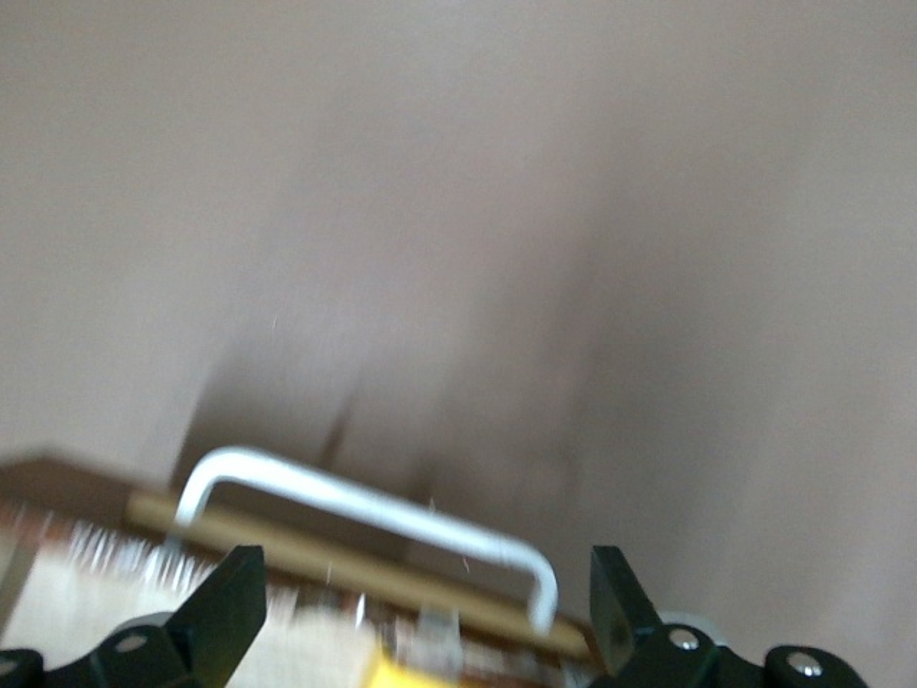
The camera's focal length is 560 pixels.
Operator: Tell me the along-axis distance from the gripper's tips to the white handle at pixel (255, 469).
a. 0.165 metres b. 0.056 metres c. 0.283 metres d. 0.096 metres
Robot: a
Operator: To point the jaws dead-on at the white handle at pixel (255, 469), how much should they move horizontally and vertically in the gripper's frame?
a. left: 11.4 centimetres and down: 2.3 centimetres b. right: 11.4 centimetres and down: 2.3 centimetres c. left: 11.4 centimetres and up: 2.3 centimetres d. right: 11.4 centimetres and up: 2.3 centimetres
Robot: a
